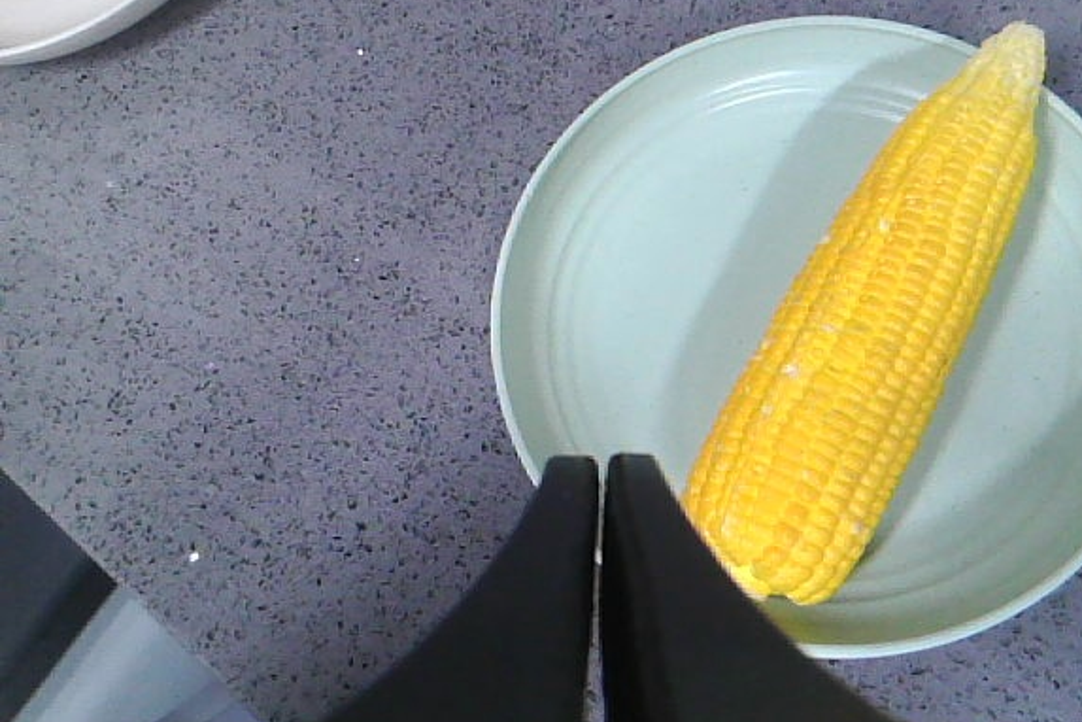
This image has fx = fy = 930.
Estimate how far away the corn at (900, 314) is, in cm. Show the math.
Physical span: about 4.3 cm
Edge pixels: (805, 266), (960, 345)
Span in pixels = sqrt((960 - 805)^2 + (345 - 266)^2) = 174 px
Depth = focal length * physical span / span in pixels = 930 * 4.3 / 174 = 23.0 cm
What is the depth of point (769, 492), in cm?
22.0
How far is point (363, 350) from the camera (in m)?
0.306
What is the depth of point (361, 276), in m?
0.315
